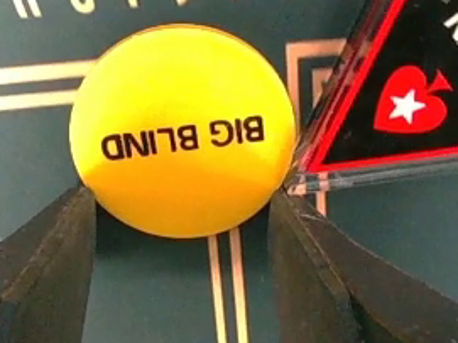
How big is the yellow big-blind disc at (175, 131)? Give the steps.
Actual size ≈ 4.7 cm
Opposite edges: (70, 131), (294, 131)
Size in the image = 294 - 70 = 224 px
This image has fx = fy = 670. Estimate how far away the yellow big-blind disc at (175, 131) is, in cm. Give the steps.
Distance = focal length · actual size / size in the image = 670 · 4.7 / 224 = 14.1 cm
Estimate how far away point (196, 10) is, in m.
0.135
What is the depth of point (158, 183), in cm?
14.0
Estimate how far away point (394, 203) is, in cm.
15.0
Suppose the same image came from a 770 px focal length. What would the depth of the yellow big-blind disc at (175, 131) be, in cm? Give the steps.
Distance = focal length · actual size / size in the image = 770 · 4.7 / 224 = 16.2 cm
